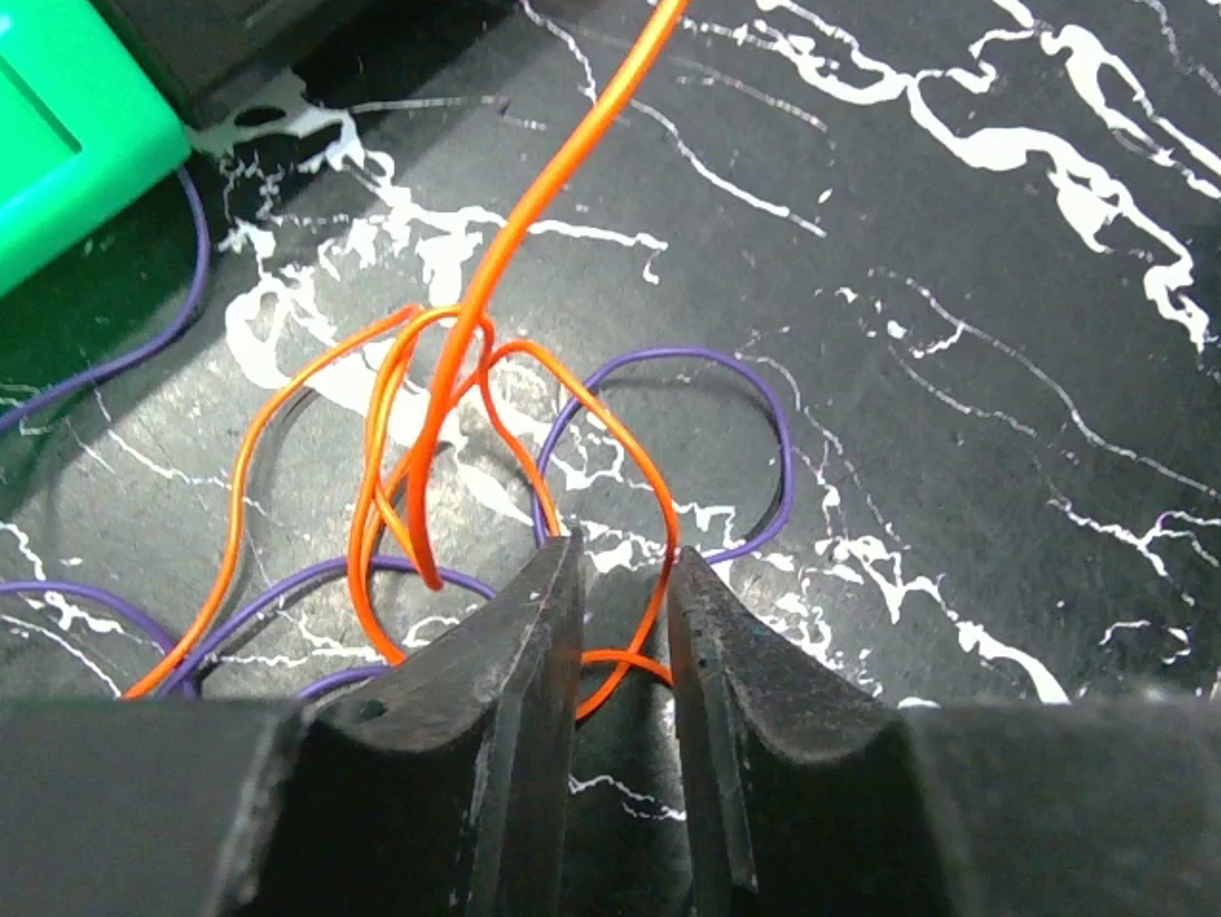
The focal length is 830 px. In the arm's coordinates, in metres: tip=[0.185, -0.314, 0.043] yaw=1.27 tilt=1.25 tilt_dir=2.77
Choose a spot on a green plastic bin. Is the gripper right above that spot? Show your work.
Green plastic bin: pixel (8, 127)
Going straight down, the gripper lands at: (601, 586)
Offset right in the image ≈ -0.105 m
Offset up in the image ≈ 0.062 m
Image right, in the arm's axes = (cos(yaw), sin(yaw)) = (cos(1.27), sin(1.27)) = (0.296, 0.955)
Image up, in the arm's axes = (-sin(yaw), cos(yaw)) = (-0.955, 0.296)
Move = offset right * image right + offset up * image up = -0.105 * (0.296, 0.955) + 0.062 * (-0.955, 0.296) = (-0.090, -0.082) m
Target = tip + move = (0.185, -0.314) + (-0.090, -0.082) = (0.095, -0.396) m
Distance to move = sqrt((-0.090)^2 + (-0.082)^2) = 0.122 m
Lined up (within 0.02 m)? 0.122 >= 0.02, so no
